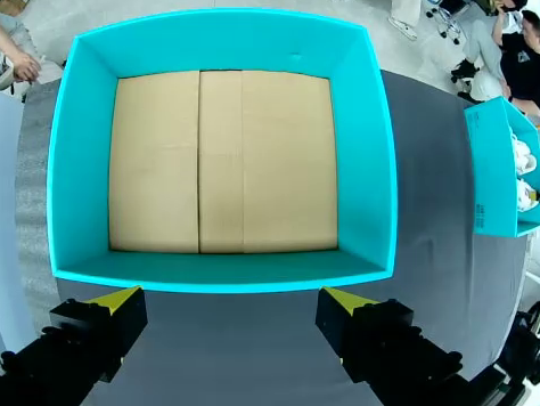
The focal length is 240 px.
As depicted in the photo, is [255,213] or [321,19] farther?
[255,213]

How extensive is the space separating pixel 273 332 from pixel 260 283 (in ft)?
0.647

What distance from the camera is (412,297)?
399 millimetres

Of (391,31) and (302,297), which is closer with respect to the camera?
(302,297)

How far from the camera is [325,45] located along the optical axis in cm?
27.1

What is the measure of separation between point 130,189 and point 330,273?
29.4 centimetres

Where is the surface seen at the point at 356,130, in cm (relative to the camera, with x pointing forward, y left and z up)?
(30.0, -11.8, 9.5)

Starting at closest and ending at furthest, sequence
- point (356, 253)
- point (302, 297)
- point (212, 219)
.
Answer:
1. point (356, 253)
2. point (212, 219)
3. point (302, 297)

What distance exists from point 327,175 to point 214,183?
6.69 inches

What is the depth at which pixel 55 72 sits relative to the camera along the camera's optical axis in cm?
68.5

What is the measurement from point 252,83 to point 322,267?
281 millimetres

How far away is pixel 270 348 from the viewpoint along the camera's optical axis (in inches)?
13.90

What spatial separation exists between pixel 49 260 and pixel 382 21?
2130 millimetres

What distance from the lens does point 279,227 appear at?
34.8 cm

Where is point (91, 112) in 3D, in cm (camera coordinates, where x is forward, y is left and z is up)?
(24.3, 23.6, 12.5)

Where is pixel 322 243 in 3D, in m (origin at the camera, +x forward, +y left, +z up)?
(0.359, -0.082, -0.061)

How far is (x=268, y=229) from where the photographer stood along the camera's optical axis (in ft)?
1.132

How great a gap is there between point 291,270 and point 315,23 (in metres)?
0.290

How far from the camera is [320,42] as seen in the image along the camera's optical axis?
26.7cm

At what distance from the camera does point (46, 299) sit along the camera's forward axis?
11.17 inches

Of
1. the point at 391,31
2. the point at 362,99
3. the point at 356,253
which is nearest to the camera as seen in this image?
the point at 362,99

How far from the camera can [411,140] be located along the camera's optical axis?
0.393 metres

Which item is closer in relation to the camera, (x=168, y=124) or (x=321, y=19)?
(x=321, y=19)
